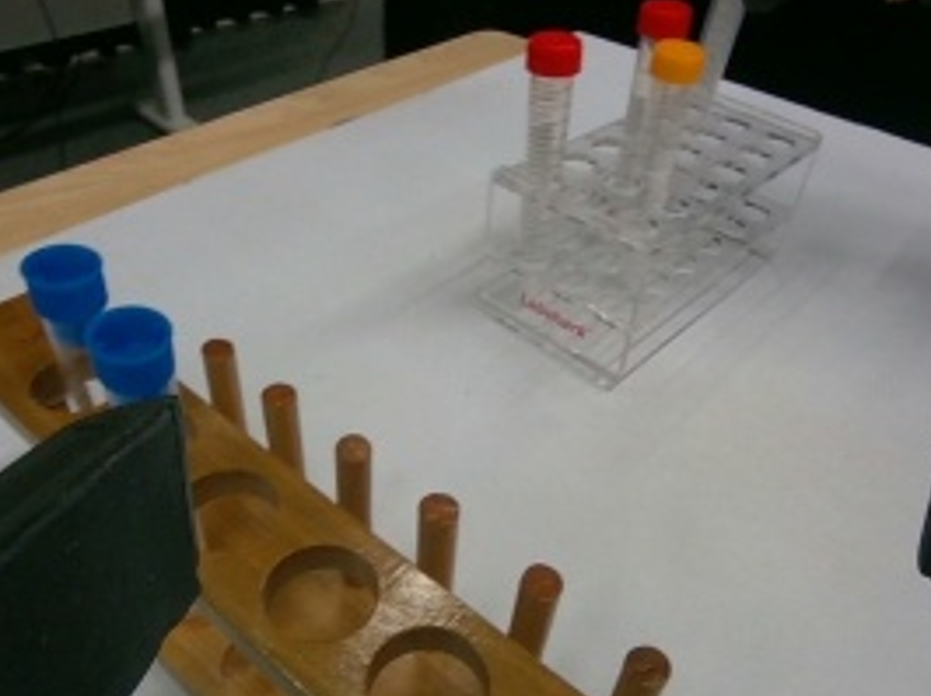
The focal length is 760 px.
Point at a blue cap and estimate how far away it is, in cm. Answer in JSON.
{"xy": [127, 337], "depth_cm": 15.4}
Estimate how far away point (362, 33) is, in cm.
235.0
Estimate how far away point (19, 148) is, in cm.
169.4
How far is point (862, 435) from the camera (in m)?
0.323
